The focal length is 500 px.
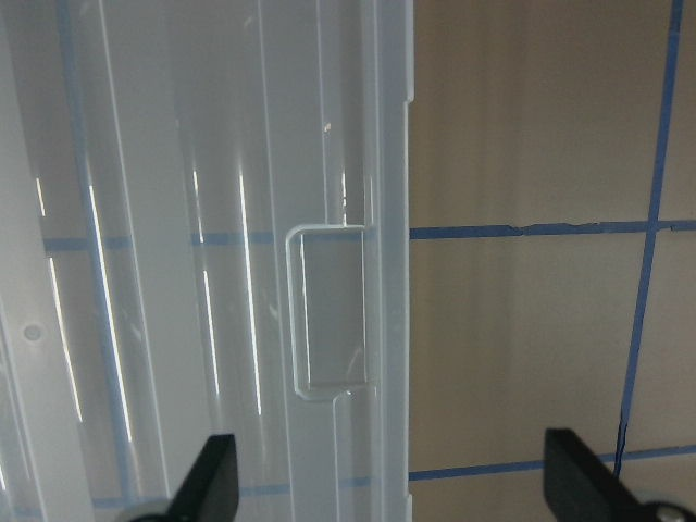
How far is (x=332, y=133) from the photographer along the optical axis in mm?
401

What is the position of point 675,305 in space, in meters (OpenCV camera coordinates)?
(0.307, 0.045, 0.479)

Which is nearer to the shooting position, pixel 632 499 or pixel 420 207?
pixel 632 499

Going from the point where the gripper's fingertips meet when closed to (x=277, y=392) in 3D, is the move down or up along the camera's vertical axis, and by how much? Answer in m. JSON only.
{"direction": "down", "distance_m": 0.060}

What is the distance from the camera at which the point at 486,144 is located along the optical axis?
0.418m

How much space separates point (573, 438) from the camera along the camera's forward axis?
5.41 inches

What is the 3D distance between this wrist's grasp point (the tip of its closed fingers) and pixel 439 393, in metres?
0.325

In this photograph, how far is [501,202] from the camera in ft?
1.419

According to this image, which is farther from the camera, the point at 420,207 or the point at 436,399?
the point at 436,399

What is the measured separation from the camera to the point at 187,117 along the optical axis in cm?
38.5

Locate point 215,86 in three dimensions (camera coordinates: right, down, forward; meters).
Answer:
(-0.105, -0.130, 0.382)

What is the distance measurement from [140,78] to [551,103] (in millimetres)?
326

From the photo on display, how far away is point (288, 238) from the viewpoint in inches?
16.43

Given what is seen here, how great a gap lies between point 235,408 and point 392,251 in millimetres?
287

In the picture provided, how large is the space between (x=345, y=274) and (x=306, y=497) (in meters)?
0.224

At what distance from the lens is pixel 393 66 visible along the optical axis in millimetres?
207

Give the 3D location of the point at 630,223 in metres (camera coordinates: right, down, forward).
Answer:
(0.248, -0.031, 0.452)

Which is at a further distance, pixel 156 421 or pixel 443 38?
pixel 156 421

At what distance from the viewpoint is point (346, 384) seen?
1.498 feet

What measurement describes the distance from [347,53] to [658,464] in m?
0.514

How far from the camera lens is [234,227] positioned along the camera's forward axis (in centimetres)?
40.9

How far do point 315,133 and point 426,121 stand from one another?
0.090 meters

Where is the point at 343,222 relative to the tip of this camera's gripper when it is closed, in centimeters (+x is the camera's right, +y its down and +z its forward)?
(-2.1, -9.0, 26.0)

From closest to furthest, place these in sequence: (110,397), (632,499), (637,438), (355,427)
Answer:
1. (632,499)
2. (110,397)
3. (355,427)
4. (637,438)

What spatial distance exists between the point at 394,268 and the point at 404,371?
51 millimetres

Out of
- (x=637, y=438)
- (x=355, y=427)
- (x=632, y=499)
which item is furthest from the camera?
(x=637, y=438)

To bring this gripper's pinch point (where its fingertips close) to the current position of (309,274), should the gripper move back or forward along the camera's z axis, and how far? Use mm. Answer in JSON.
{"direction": "forward", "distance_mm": 267}
